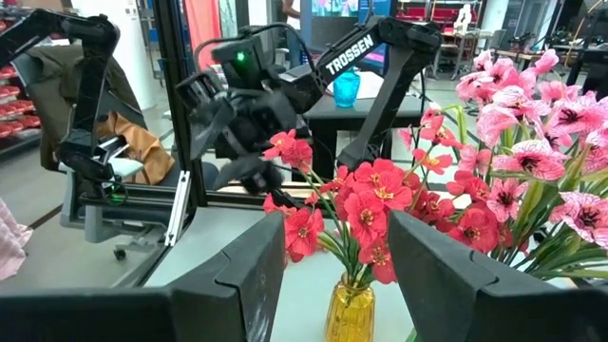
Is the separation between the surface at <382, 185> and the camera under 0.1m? No
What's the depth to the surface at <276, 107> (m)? 0.400
